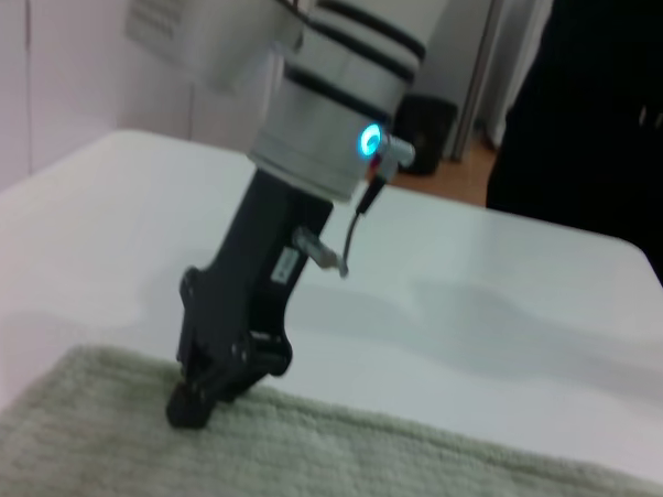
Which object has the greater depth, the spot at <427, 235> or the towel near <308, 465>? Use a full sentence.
Looking at the spot at <427, 235> and the towel near <308, 465>, the one further back is the spot at <427, 235>.

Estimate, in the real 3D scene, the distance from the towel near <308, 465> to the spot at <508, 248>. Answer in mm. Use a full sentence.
Taking depth into account, the towel near <308, 465> and the spot at <508, 248> are 375 millimeters apart.

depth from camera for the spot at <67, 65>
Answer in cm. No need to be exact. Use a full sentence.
The distance from the camera to the spot at <67, 65> is 64 centimeters.

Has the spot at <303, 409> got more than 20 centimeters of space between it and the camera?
Yep

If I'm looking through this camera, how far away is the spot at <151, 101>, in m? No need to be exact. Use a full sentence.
From where the picture was taken, the spot at <151, 101> is about 0.85 meters away.

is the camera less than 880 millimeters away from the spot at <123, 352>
Yep

